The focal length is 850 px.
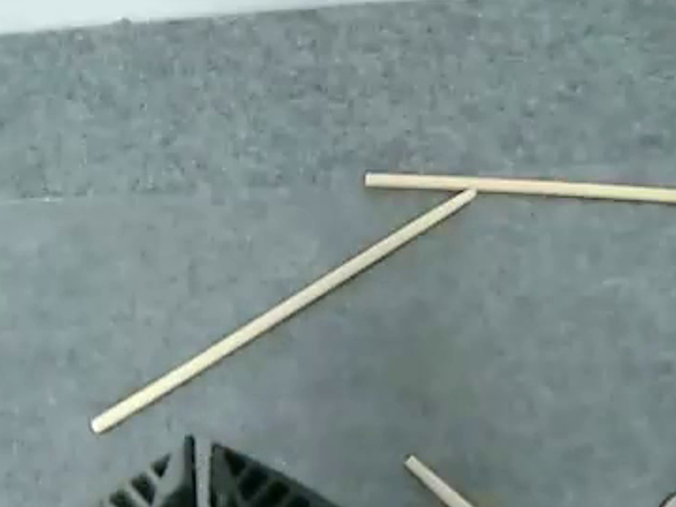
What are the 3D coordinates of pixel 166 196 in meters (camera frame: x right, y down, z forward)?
(-0.077, -0.025, 0.379)

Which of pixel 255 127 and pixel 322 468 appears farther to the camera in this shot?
pixel 255 127

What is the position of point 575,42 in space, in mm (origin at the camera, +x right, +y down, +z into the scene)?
(117, -104, 446)

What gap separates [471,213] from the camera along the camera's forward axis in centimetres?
39.1

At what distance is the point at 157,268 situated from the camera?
36.1 cm

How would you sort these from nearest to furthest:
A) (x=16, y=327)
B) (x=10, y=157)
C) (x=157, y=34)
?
(x=16, y=327) < (x=10, y=157) < (x=157, y=34)

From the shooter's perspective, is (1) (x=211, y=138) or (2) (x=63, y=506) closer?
(2) (x=63, y=506)

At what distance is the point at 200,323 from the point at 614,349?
0.173m

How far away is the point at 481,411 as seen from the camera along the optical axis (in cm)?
34.6

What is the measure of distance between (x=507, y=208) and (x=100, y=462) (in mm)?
210

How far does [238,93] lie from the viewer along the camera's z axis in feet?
1.350

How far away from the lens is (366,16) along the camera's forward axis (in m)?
0.442

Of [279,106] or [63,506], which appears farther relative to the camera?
[279,106]

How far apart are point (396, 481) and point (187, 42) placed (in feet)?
0.773

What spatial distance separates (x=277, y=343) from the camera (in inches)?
13.80

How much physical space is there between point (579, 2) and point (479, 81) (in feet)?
0.251

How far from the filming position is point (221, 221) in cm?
37.6

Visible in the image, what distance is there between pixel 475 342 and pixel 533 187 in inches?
3.27

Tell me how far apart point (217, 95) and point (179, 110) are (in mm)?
20

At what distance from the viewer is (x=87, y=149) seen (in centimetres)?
38.7

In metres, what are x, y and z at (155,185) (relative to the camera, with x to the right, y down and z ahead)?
(-0.082, -0.031, 0.381)

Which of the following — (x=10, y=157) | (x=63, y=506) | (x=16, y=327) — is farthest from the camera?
(x=10, y=157)

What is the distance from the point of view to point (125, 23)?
426mm
